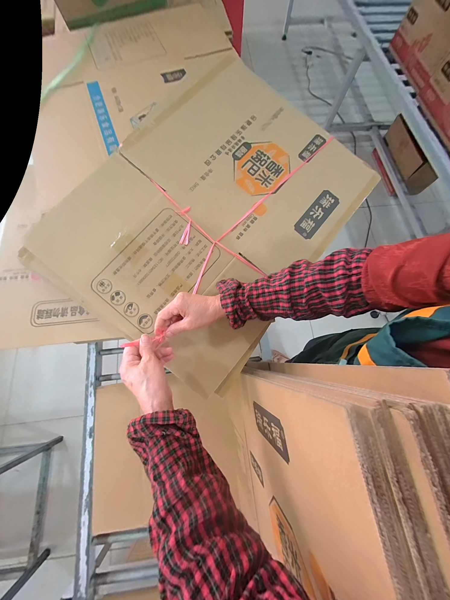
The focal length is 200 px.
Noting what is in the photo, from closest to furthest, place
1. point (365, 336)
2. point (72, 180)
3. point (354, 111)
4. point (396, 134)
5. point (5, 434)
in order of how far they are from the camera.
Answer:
point (365, 336) → point (72, 180) → point (5, 434) → point (396, 134) → point (354, 111)

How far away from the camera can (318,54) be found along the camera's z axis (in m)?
1.534

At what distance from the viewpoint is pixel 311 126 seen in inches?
19.58

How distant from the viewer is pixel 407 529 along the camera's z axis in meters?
0.123

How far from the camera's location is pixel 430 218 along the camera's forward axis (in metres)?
1.311

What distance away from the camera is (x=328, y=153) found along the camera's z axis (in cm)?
49.8

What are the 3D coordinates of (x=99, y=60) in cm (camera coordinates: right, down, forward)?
(-40.9, -77.9, 65.2)

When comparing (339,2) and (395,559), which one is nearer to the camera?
(395,559)

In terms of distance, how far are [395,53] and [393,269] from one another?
1421mm

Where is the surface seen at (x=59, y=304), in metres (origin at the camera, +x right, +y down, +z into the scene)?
(-0.387, 0.012, 0.467)

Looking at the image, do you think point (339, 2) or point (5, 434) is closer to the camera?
point (5, 434)

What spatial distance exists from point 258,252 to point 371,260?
224 millimetres

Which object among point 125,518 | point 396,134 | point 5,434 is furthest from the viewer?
point 396,134

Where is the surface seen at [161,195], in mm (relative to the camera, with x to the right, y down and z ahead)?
(-139, -229, 439)

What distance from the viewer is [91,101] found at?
585mm

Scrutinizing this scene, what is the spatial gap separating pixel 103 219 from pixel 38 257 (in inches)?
5.83

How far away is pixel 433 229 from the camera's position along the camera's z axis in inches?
52.73

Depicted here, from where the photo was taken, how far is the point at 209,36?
0.660 m

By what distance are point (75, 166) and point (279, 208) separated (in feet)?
1.811

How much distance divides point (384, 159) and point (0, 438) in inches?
104.09

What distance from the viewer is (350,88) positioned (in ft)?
4.481

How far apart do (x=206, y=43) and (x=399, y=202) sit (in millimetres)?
1378

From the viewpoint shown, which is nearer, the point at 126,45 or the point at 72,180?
the point at 72,180
